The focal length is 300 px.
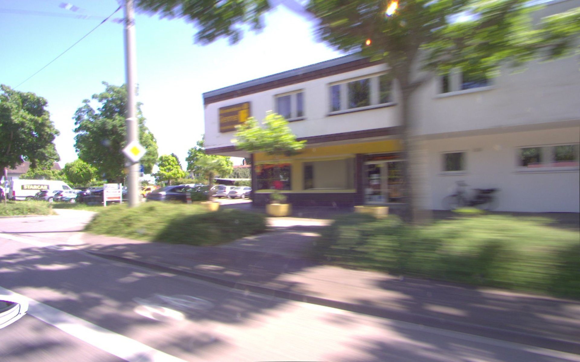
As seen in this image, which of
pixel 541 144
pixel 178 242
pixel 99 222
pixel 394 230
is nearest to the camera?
pixel 394 230

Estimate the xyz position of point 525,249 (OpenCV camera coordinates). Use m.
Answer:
(3.34, 0.86, 4.22)

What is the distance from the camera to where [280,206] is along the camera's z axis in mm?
12756

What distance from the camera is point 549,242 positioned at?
14.0 ft

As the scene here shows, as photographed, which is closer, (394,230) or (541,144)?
(394,230)

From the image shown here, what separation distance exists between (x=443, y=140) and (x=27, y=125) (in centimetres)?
2489

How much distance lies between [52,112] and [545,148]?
102 feet

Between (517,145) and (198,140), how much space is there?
1558 inches

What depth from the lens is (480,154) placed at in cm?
1234

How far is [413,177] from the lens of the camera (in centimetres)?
588

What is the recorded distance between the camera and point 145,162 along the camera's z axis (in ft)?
79.7

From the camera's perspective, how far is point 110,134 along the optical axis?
24.1 m

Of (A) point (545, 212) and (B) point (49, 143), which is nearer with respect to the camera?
(A) point (545, 212)

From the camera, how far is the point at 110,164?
2366 cm

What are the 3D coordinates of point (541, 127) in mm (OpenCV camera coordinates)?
(8776, -1995, 10357)

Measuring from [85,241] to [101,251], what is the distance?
2.16 meters

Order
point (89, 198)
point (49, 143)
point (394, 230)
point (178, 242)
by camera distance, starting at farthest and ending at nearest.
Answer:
point (89, 198)
point (49, 143)
point (178, 242)
point (394, 230)

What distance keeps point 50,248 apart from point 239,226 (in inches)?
201

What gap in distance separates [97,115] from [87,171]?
36.0 metres

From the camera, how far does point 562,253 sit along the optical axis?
13.2ft

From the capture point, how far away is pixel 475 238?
4.89 metres

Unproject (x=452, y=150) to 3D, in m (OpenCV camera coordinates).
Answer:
(7.06, -1.50, 12.88)
